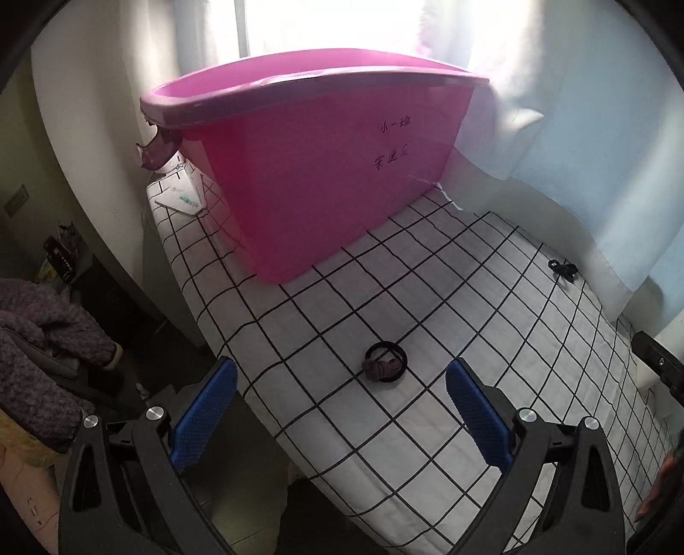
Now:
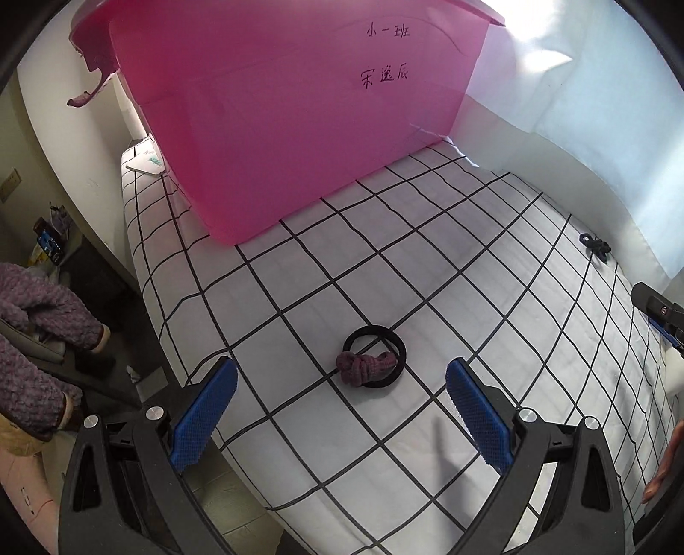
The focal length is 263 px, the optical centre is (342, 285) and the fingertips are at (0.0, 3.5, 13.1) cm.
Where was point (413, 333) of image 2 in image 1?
[412, 346]
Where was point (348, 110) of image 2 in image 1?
[365, 186]
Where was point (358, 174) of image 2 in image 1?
[368, 226]
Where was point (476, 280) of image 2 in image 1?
[457, 307]
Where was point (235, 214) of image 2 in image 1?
[283, 264]
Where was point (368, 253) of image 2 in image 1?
[378, 290]
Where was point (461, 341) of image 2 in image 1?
[445, 350]
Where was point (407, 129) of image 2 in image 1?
[406, 181]
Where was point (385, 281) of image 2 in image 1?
[391, 310]
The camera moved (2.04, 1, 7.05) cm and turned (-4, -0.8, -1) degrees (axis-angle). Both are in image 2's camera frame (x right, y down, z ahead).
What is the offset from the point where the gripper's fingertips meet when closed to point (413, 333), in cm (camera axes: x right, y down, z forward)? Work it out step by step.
Same point in image 1: (412, 346)
Lens distortion: small
With the camera's turn undone = (412, 346) rotated by (4, 0.8, 1) degrees = (414, 328)
Shift in y = 328 - 333 = -5 px, too small to triangulate
Depth ≈ 15.0 cm
Right of the camera ≈ 4.2 cm
Down from the camera ≈ 2.9 cm
From the fingertips = (right, down, depth) - fingertips = (4.2, 2.9, 15.0) - (0.0, 3.5, 13.1) = (4.2, -0.6, 1.9) cm
Would closing now pinch that exact spot? no
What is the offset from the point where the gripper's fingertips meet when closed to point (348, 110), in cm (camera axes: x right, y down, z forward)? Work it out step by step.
Same point in image 1: (365, 186)
Lens distortion: too large to triangulate
Depth ≈ 13.9 cm
Right of the camera ≈ 0.4 cm
Down from the camera ≈ -11.0 cm
From the fingertips = (right, down, depth) - fingertips = (0.4, -11.0, 13.9) - (0.0, 3.5, 13.1) = (0.4, -14.5, 0.8) cm
Would closing now pinch that exact spot? no
